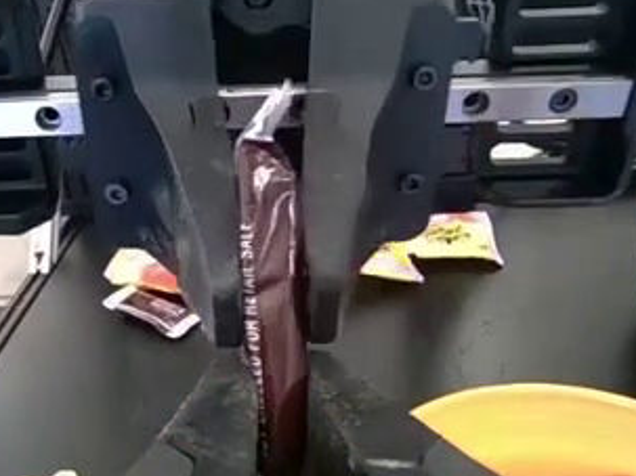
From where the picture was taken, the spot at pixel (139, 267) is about 54.7 centimeters away.
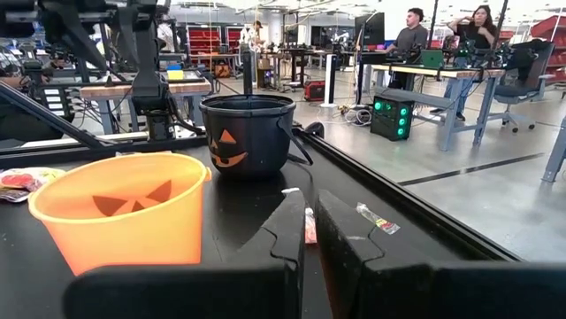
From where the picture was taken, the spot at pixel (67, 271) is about 31.5 centimeters away.
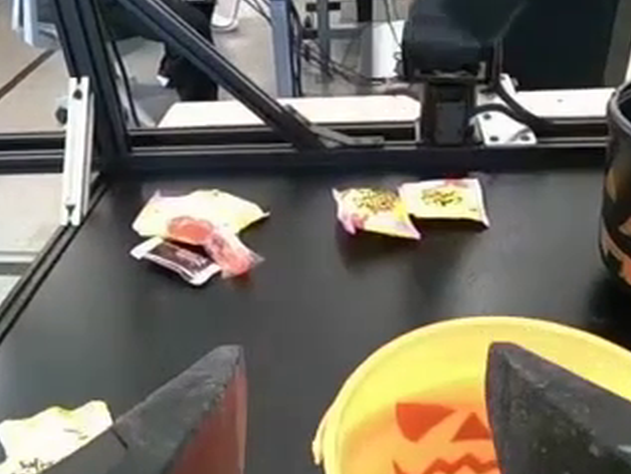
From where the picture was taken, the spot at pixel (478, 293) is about 49.2 centimeters away.
